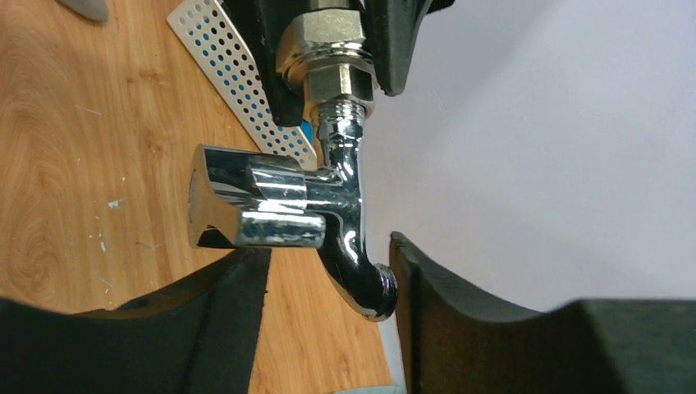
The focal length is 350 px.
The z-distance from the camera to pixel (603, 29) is 57.8 cm.
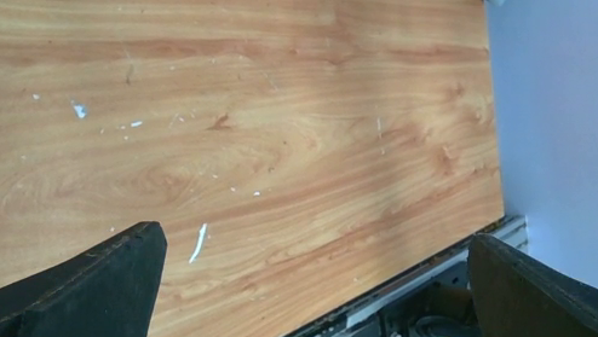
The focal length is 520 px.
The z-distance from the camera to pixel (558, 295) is 9.3 cm.
